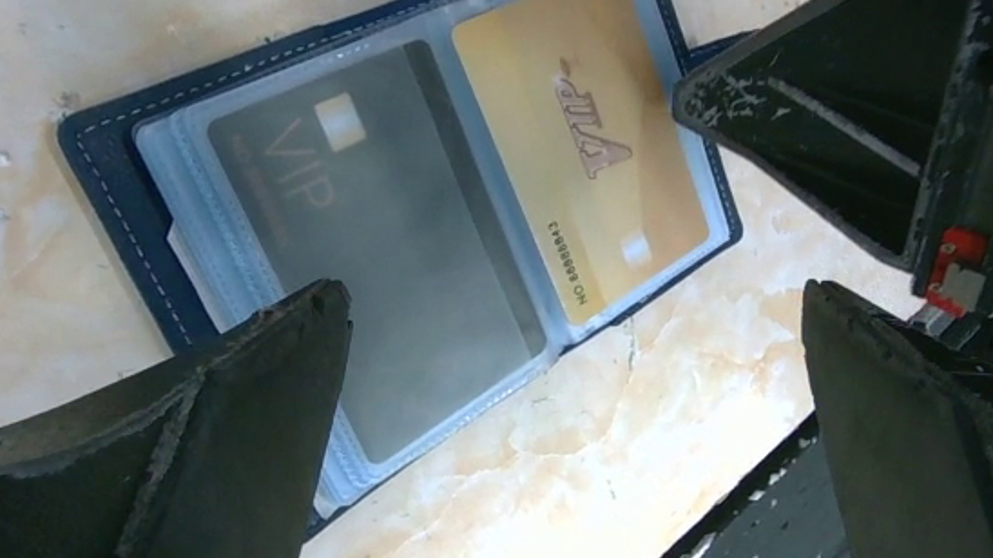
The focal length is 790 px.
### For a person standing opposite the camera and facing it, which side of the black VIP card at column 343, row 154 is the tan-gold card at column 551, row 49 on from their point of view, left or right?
left

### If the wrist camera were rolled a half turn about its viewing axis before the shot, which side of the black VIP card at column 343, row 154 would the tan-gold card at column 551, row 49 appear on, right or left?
left

